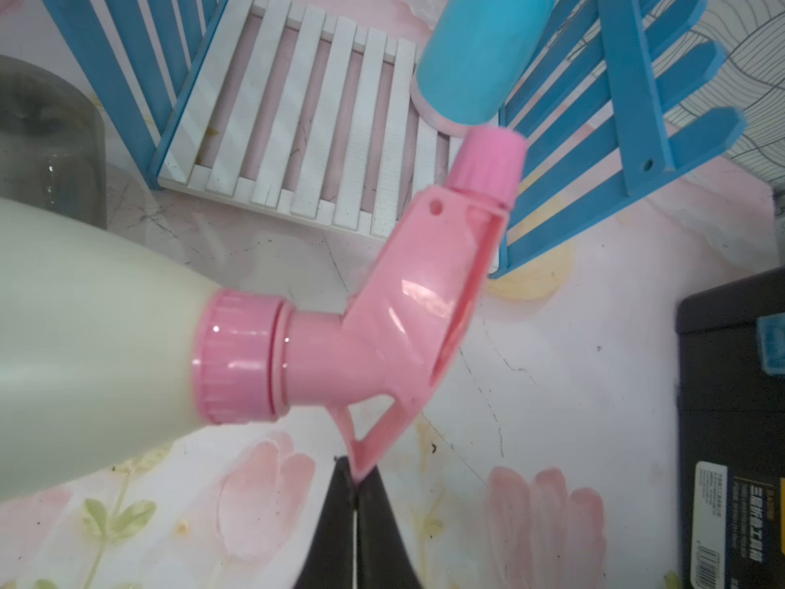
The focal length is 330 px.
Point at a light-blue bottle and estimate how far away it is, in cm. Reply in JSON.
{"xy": [485, 38], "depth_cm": 23.4}
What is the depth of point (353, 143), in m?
0.280
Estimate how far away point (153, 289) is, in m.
0.071
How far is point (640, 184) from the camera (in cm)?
17.3
